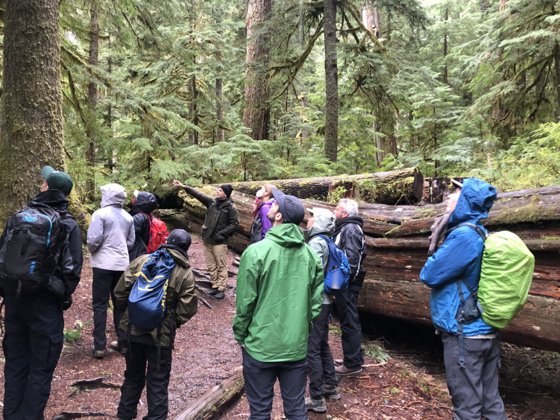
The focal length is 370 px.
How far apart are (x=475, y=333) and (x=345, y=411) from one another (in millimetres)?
1898

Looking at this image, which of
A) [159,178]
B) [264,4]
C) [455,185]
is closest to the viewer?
[455,185]

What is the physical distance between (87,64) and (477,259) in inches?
426

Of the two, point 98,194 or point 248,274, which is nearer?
point 248,274

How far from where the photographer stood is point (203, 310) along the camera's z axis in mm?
7130

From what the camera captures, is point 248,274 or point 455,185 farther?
point 455,185

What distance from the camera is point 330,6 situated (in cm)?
1208

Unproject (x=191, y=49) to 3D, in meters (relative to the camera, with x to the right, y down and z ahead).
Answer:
(-3.63, -6.55, 14.81)

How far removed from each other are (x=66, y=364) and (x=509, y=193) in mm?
6167

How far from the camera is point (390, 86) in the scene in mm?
12848

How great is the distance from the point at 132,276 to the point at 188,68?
13272mm

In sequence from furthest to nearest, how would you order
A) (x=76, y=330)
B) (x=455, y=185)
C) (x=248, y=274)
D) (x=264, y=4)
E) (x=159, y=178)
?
(x=264, y=4) > (x=159, y=178) > (x=76, y=330) > (x=455, y=185) > (x=248, y=274)

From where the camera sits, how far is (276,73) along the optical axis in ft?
45.4

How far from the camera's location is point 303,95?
24623mm

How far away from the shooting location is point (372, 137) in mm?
18122

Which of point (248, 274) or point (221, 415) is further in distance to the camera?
point (221, 415)

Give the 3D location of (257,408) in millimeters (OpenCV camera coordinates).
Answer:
(-191, 1639, 3039)

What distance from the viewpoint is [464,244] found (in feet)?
10.8

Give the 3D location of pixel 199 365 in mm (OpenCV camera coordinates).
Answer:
(-1124, 2172, 5088)

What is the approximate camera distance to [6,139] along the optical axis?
700 centimetres

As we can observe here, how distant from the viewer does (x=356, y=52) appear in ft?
42.6

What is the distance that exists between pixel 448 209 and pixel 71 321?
222 inches

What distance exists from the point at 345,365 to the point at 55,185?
419 cm
